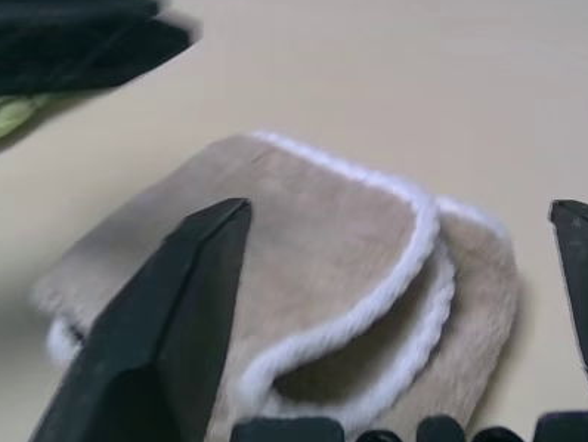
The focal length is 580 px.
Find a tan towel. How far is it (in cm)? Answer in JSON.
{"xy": [347, 277], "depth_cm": 20.7}
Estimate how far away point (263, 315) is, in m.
0.198
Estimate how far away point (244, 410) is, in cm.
17.3
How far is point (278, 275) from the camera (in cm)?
21.1
